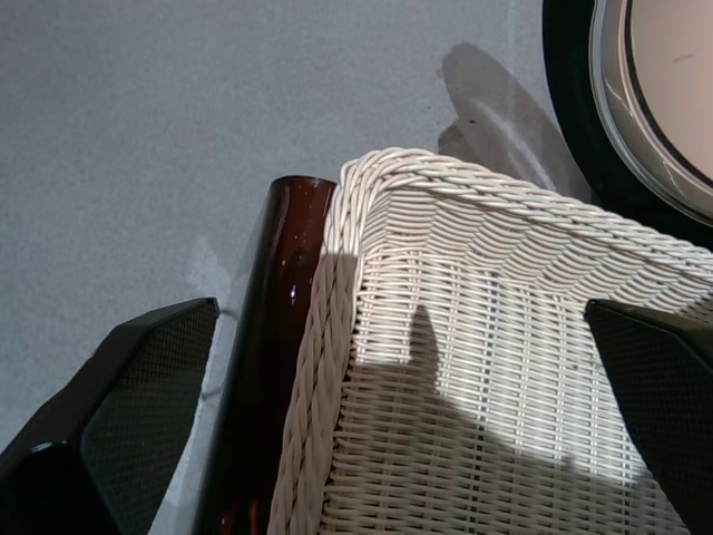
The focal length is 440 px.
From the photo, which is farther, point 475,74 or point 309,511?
point 475,74

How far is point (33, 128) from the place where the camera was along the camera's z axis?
0.55m

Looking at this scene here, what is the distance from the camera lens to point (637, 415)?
89mm

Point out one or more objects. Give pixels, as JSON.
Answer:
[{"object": "dark brown bar", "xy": [267, 336]}]

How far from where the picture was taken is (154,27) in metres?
0.60

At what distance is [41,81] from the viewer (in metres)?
0.56

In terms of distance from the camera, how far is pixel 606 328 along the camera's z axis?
10.2 cm

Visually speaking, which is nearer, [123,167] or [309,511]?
[309,511]

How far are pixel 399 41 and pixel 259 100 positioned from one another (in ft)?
0.77

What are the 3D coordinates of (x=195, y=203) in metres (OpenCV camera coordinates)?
(-0.201, -0.086, 0.557)

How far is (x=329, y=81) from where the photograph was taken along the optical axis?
622 millimetres

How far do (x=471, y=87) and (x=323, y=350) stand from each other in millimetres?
602

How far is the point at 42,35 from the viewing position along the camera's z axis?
0.58 metres

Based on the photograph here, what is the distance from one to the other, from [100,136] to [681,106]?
60.6 centimetres

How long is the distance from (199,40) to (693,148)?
59.9 cm

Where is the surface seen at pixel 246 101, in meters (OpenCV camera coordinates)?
(-0.146, -0.232, 0.596)

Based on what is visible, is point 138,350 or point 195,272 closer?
point 138,350

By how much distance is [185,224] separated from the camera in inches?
21.62
